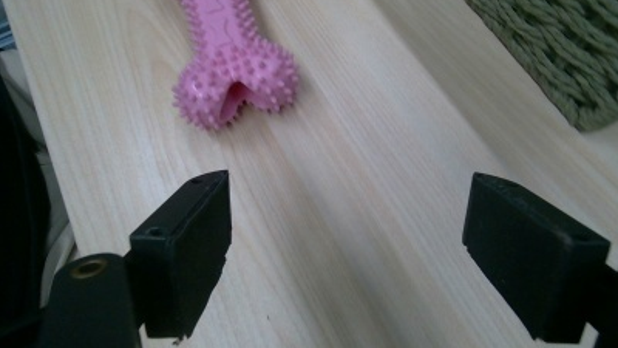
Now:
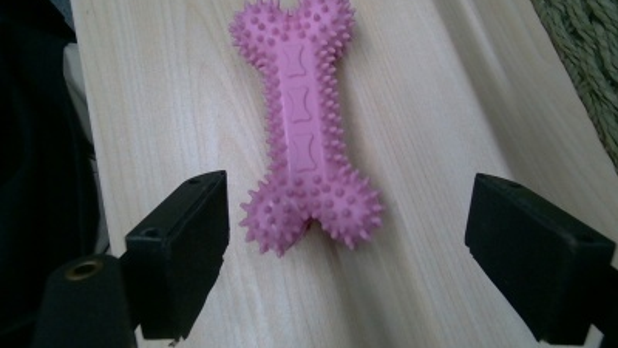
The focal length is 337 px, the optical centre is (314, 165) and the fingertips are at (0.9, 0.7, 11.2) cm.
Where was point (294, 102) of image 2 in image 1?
out of view
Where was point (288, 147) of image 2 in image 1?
[206, 31]
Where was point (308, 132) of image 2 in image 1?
[222, 17]
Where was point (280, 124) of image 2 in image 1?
[197, 17]
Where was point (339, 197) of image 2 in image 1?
[254, 56]
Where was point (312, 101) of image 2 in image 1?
out of view
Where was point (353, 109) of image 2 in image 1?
[266, 19]
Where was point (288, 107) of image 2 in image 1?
[202, 4]
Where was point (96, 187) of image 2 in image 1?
[46, 178]
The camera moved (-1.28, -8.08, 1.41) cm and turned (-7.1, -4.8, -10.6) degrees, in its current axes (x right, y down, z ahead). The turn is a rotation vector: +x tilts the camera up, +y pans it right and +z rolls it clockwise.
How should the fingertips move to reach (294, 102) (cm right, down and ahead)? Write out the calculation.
Match in image 1: out of view, so can't triangulate
Depth ≈ 13.9 cm
Right of the camera = (x − centre x) × depth / focal length = (294 − 314) × 13.9 / 337 = -0.8 cm
Down from the camera = (y − centre y) × depth / focal length = (102 − 165) × 13.9 / 337 = -2.6 cm
Offset = (right, down, depth) − fingertips = (-0.8, -2.6, 13.9) − (0.9, 0.7, 11.2) = (-1.7, -3.3, 2.7) cm
Between the fingers? no
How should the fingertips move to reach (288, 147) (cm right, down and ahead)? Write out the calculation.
Match in image 1: (206, 31)
Lens distortion: small
With the camera's turn undone = (206, 31) rotated by (7.1, 4.8, 10.6) degrees = (262, -33)
Parallax in y = -33 − 147 = -180 px
Pixels from centre = -33 − 165 = -198 px
Depth = (focal length × move down − pixels from centre × move ahead) / parallax = (337 × (-8.08) − (-198) × 1.41) / (-180) = (-2722.96 − (-279.18)) / (-180) = -2443.78 / (-180) = 13.6 cm
Right of the camera = (x − centre x) × depth / focal length = (288 − 314) × 13.6 / 337 = -1.0 cm
Down from the camera = (y − centre y) × depth / focal length = (147 − 165) × 13.6 / 337 = -0.7 cm
Offset = (right, down, depth) − fingertips = (-1.0, -0.7, 13.6) − (0.9, 0.7, 11.2) = (-1.9, -1.4, 2.4) cm
Between the fingers? no
